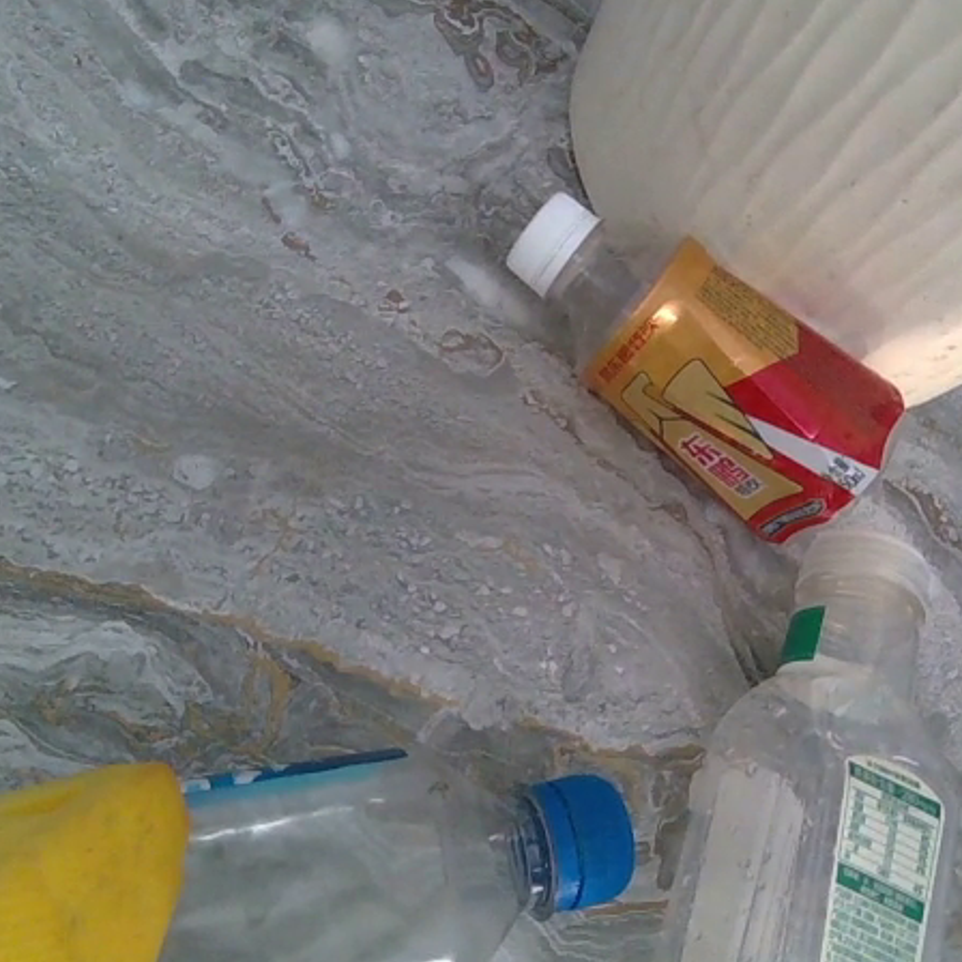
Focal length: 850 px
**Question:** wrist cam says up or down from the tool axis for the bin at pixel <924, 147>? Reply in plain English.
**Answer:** In image space, the end effector points at the bin at pixel <924, 147> after moving up.

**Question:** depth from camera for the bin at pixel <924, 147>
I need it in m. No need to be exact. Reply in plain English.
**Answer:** Seen from the camera, the bin at pixel <924, 147> lies at a depth of 0.22 m.

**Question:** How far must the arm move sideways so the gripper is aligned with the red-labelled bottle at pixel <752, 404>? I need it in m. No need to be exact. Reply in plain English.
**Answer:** The side-to-side move that centers the gripper on the red-labelled bottle at pixel <752, 404> is 0.05 m right.

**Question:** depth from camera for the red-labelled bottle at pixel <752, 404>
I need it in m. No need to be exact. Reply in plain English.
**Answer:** The z-distance from the camera to the red-labelled bottle at pixel <752, 404> is 0.25 m.

